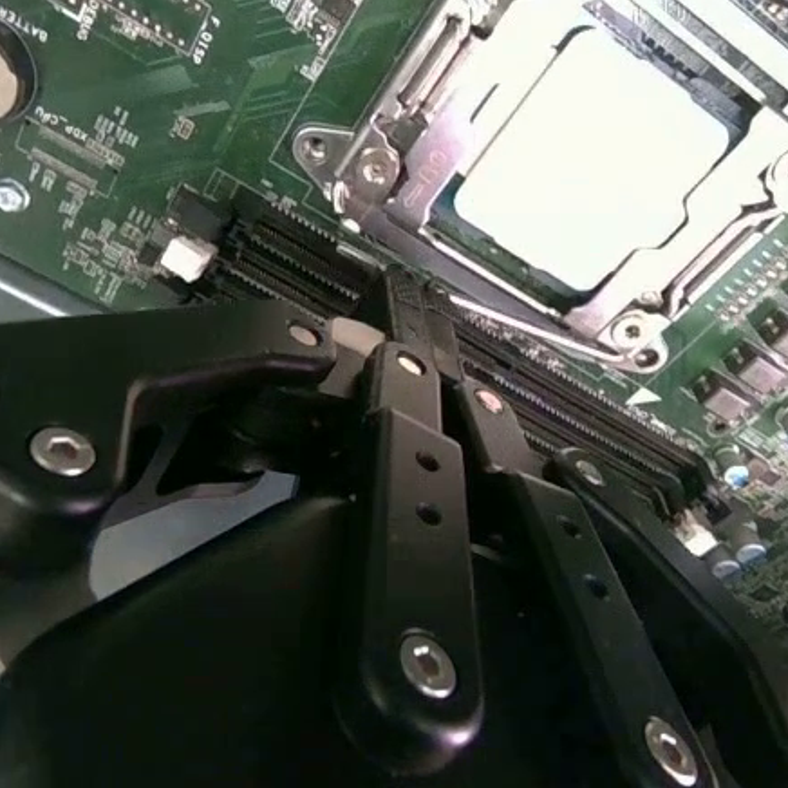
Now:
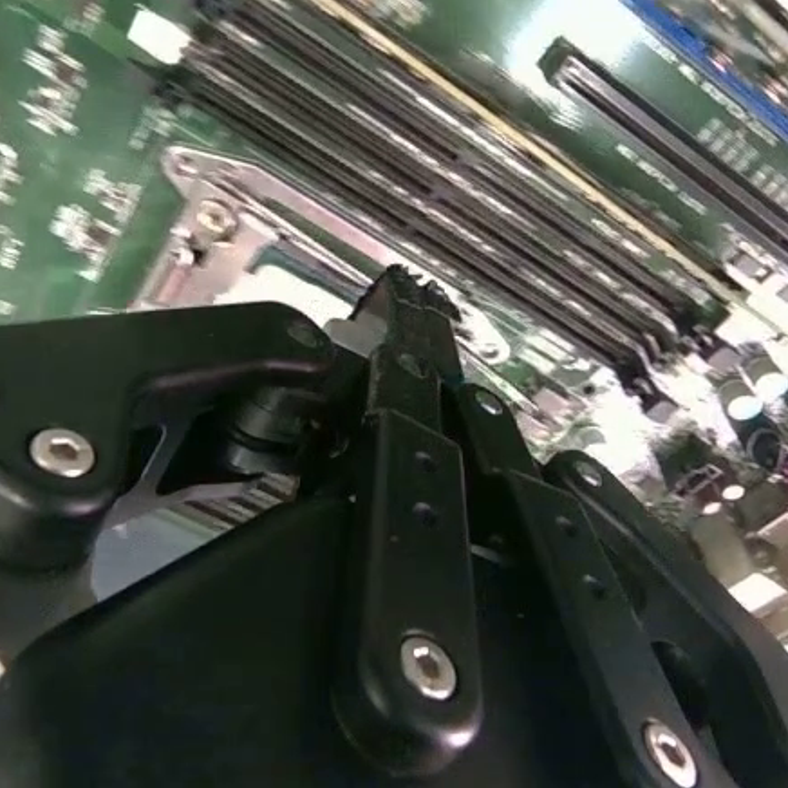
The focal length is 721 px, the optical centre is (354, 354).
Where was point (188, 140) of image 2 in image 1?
out of view
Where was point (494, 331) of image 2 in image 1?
out of view
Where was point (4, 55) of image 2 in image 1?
out of view
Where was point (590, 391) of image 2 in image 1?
out of view
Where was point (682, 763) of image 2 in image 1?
on the gripper
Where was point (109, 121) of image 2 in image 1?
out of view
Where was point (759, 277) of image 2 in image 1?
out of view
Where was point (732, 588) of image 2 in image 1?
out of view
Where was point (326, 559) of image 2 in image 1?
on the gripper
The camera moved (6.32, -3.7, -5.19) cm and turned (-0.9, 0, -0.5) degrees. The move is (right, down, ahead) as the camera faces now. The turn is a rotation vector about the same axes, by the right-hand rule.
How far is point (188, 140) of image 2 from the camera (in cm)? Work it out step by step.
Match in image 1: out of view, so can't triangulate
Depth by eye ≈ 17.0 cm
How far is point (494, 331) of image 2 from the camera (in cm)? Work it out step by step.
Match in image 1: out of view, so can't triangulate
Depth by eye ≈ 19.4 cm
